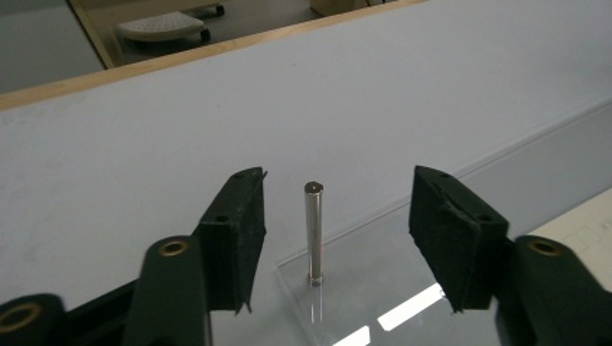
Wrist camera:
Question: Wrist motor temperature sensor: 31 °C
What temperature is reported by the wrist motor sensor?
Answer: 31 °C

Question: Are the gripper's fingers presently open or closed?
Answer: The gripper's fingers are open, with a clear gap between them.

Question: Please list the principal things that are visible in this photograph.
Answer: A slim shiny post, a clear flat sheet, a pale tabletop with a wooden edge, part of a wheeled item on the floor and two dark gripper fingers are visible.

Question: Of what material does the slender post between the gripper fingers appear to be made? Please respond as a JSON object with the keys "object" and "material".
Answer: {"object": "slender post", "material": "metal"}

Question: quick check: the point at (223,30) or the point at (218,108) closer to cam?
Answer: the point at (218,108)

